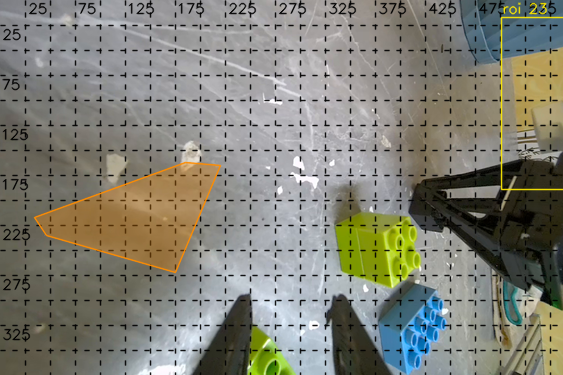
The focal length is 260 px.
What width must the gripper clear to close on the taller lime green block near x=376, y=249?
Roughly 4.8cm
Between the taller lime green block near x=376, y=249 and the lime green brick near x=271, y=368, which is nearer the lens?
The lime green brick
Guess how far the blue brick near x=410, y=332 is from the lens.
Roughly 19.0cm
